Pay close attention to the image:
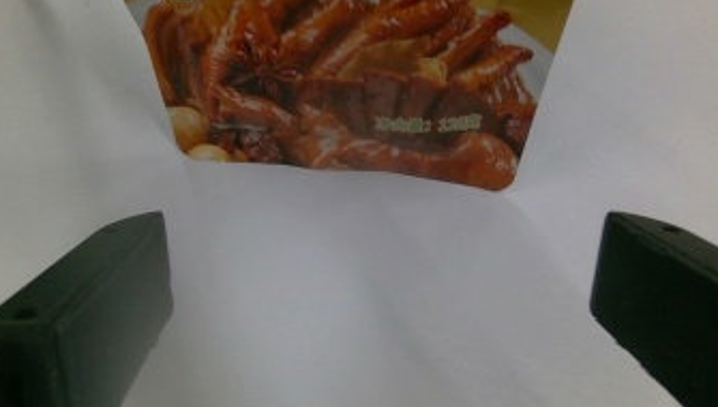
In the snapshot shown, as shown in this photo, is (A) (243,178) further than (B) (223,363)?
Yes

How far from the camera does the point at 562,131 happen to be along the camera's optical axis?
0.23 m

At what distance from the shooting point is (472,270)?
0.20 m

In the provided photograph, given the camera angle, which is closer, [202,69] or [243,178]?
[202,69]

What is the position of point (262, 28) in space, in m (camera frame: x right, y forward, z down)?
(-0.036, 0.173, -0.066)

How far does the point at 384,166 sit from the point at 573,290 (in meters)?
0.09

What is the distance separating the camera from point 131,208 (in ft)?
0.71

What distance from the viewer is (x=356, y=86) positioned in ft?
0.61

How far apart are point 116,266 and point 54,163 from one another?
205 millimetres

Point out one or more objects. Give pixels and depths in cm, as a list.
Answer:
- pouch (346, 63): 17.8 cm

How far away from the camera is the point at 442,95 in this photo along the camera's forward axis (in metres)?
0.18

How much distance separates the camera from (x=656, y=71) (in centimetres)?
24.5

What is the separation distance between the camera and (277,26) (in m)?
0.17

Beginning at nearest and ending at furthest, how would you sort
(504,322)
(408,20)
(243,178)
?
(408,20) → (504,322) → (243,178)

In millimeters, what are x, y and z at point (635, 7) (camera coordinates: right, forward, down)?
(156, 268, -111)

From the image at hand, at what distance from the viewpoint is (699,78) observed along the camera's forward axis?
0.24m

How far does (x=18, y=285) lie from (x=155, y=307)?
16.7 cm

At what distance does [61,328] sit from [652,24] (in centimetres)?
30.7
